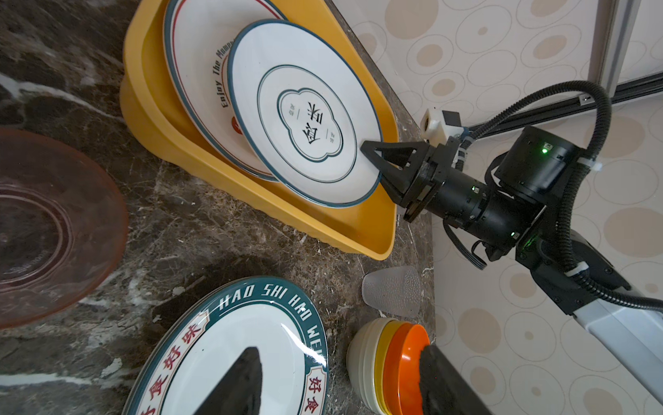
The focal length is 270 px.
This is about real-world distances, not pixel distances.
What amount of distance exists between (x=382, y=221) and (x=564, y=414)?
60.7 cm

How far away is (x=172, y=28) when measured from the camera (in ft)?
0.717

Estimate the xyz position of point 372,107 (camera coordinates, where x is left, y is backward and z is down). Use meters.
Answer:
(-0.055, -0.356, -0.125)

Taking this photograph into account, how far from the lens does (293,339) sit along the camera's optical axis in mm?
298

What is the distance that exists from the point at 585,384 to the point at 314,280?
2.175 ft

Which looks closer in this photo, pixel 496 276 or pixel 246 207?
pixel 246 207

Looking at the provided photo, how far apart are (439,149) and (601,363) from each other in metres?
0.644

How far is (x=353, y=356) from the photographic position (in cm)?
36.3

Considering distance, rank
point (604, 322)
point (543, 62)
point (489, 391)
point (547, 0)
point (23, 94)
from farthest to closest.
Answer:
1. point (489, 391)
2. point (543, 62)
3. point (547, 0)
4. point (604, 322)
5. point (23, 94)

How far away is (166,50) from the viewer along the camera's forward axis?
21.2 cm

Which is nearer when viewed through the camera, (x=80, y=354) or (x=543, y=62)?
(x=80, y=354)

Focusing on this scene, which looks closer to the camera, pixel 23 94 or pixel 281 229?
pixel 23 94

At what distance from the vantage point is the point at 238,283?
0.236 m

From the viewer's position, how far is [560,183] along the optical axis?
0.868 feet

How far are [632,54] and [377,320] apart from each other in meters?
0.750

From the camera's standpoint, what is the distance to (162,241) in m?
0.221

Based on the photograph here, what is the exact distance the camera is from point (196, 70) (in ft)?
0.799

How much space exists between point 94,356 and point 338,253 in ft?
0.924

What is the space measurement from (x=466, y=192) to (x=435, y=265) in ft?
1.865

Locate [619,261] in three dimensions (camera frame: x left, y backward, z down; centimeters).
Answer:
(-64.1, -57.0, 11.1)

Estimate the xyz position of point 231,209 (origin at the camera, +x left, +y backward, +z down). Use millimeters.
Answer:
(101, -273, 2)

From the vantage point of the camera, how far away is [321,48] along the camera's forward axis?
0.316m

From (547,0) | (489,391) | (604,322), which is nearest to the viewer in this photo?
(604,322)
